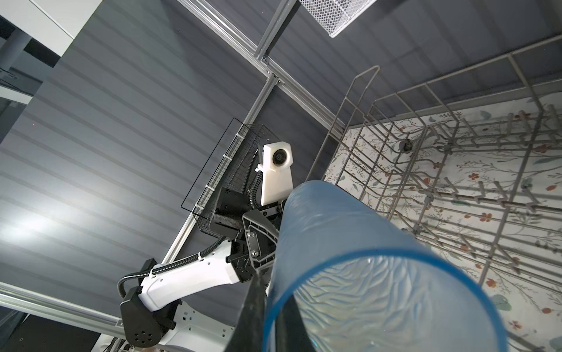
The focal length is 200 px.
Operator: Say the depth of pixel 255,196. Answer in m.
Robot: Pixel 255,196 has a depth from the camera of 0.314 m.
Operator: I need to know: is pixel 59,272 over 0.3 m from the camera? Write 1 for yes and 0 for no.
Robot: 1
Operator: What distance is pixel 461,156 from the camera at? Answer in m.
Robot: In camera coordinates, pixel 461,156 has a depth of 0.411 m.
